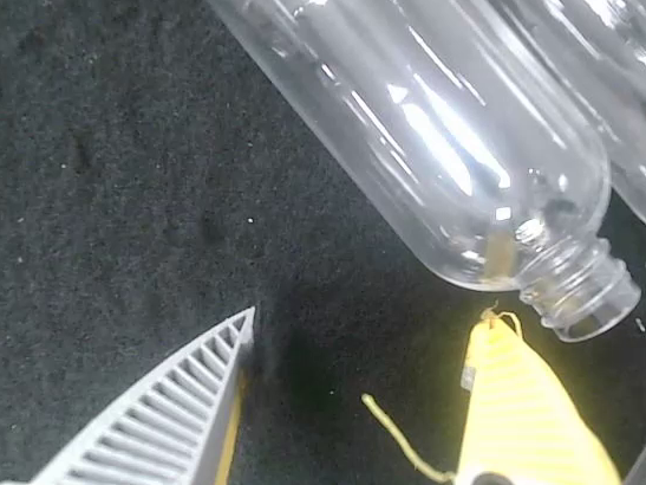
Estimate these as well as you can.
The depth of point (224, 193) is 0.14 m.
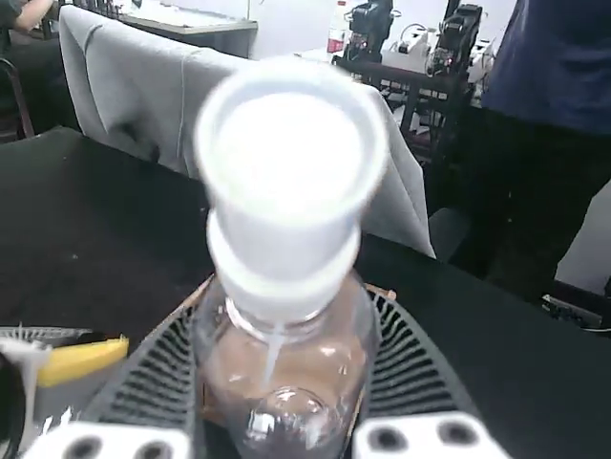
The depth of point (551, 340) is 0.42 m.
